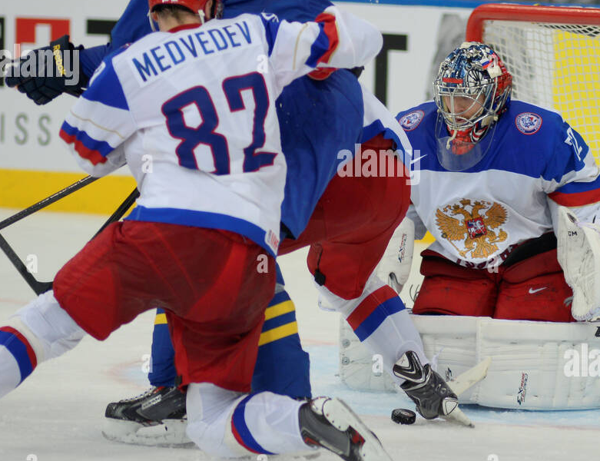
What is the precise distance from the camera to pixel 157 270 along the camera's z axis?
546cm

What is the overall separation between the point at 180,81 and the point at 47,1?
845 centimetres

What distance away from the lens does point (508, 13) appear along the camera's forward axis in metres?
8.67

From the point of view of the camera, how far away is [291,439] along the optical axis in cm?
559

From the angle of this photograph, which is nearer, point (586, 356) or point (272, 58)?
point (272, 58)

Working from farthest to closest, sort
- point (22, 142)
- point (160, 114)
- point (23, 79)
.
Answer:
point (22, 142) → point (23, 79) → point (160, 114)

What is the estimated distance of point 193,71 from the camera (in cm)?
549

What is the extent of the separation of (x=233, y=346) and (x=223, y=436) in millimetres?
183

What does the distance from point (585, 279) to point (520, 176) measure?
1.26 feet

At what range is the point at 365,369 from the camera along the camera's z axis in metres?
7.82

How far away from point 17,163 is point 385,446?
300 inches

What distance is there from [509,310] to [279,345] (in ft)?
5.07

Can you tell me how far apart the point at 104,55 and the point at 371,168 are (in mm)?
773

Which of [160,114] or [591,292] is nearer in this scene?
[160,114]

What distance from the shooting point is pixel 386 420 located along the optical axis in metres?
7.12

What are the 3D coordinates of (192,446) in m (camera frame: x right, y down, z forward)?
(-0.24, 0.48, 6.49)

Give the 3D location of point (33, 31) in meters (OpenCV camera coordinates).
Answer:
(-1.28, -0.96, 13.86)

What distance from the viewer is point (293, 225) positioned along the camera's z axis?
19.6 ft

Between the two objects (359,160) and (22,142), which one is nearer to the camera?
(359,160)

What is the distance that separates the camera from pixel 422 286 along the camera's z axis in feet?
26.1

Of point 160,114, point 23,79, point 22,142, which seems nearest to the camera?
point 160,114

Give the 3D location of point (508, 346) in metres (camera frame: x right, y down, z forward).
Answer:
(0.53, 0.30, 7.30)

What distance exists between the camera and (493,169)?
7.45m
